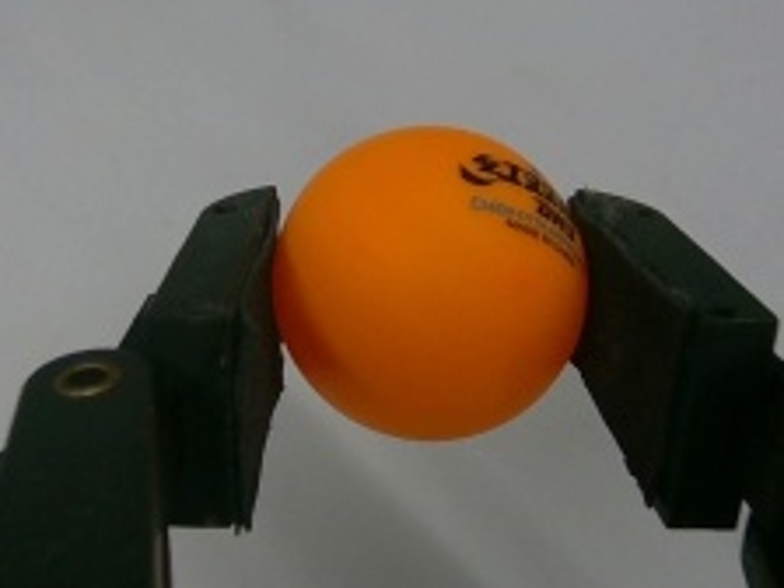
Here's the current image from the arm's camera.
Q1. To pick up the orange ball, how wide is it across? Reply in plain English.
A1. Just about 34 millimeters.

